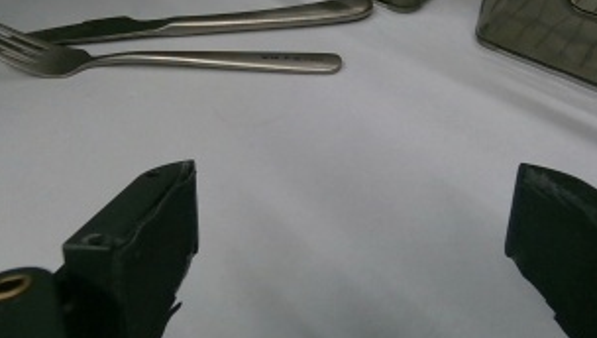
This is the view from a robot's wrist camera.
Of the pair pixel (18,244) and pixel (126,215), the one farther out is pixel (18,244).
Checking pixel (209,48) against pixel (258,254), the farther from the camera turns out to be pixel (209,48).
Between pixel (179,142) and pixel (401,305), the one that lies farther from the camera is pixel (179,142).
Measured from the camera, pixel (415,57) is 198 millimetres away.
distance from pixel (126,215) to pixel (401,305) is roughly 89 millimetres
